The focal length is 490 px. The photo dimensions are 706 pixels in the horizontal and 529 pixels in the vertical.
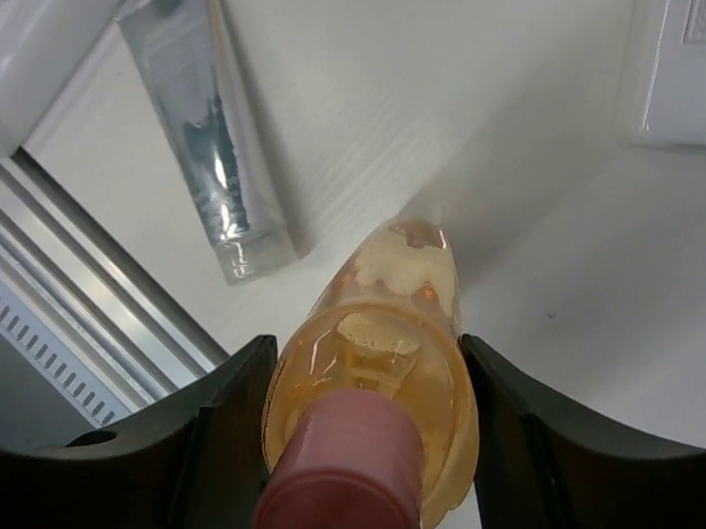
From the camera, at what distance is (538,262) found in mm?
295

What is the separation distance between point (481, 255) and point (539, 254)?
0.035m

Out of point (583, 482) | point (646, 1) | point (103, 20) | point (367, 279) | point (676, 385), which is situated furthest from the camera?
point (103, 20)

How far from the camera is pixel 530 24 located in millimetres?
270

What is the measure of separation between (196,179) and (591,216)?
240 millimetres

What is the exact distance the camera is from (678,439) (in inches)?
11.63

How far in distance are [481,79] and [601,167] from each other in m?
0.086

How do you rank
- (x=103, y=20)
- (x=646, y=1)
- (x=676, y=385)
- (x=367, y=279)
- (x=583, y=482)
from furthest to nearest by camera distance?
(x=103, y=20), (x=676, y=385), (x=646, y=1), (x=367, y=279), (x=583, y=482)

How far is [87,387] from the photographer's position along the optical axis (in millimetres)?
403

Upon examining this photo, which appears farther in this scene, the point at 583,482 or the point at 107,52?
the point at 107,52

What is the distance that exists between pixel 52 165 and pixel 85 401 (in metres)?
0.192

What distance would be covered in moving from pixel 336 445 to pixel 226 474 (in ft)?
0.084

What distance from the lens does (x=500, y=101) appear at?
0.926 feet

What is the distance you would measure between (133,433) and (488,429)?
7.3 cm

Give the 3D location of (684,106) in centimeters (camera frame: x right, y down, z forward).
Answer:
(15.6, -7.5, 22.2)

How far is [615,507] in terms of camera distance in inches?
2.00

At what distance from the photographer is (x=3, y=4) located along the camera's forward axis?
29.7 centimetres

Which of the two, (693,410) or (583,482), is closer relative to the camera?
(583,482)

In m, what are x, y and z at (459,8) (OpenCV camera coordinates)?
(0.061, -0.147, 0.278)

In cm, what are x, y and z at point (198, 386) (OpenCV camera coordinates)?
(-3.3, 2.6, 10.2)

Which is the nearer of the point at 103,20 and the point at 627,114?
the point at 627,114

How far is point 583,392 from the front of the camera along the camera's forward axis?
0.304m

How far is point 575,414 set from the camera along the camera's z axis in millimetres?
81
